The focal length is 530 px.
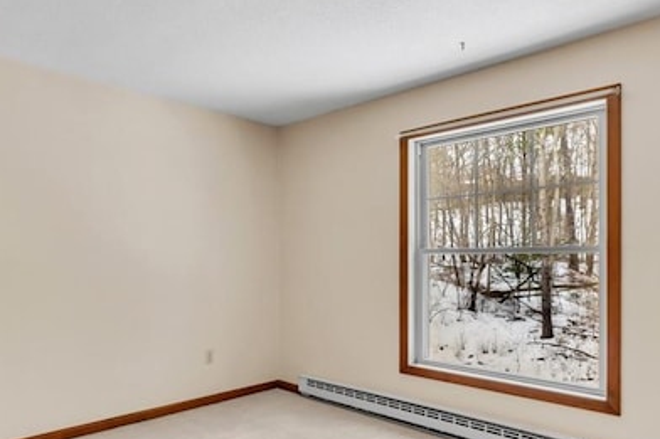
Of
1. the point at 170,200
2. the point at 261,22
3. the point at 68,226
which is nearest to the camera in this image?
the point at 261,22

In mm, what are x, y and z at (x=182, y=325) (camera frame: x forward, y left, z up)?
(4113, 1174, -845)

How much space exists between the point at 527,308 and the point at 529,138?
1086 mm

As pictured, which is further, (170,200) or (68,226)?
(170,200)

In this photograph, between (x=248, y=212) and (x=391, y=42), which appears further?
(x=248, y=212)

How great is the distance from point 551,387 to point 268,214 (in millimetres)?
2714

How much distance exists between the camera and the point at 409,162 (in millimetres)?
4046

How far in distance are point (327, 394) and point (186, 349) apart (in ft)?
4.00

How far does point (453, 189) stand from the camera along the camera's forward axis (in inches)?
154

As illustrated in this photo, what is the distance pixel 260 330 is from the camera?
473cm

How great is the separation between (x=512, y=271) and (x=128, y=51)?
2768 mm

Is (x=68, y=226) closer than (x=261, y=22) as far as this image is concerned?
No

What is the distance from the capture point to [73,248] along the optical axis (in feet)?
11.4

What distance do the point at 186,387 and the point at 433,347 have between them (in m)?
1.95

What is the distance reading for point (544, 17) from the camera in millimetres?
2884

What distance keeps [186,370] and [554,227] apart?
2854mm

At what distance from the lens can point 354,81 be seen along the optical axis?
3.81 meters

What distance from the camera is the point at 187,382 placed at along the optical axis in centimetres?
410

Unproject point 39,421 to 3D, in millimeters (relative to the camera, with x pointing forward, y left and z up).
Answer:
(3205, 1863, -1294)

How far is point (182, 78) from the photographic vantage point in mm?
3639

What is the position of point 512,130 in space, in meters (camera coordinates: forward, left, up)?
(3.60, -1.17, 0.57)

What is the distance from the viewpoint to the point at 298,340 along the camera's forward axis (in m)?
4.71

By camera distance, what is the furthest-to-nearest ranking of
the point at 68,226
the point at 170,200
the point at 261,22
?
the point at 170,200 → the point at 68,226 → the point at 261,22
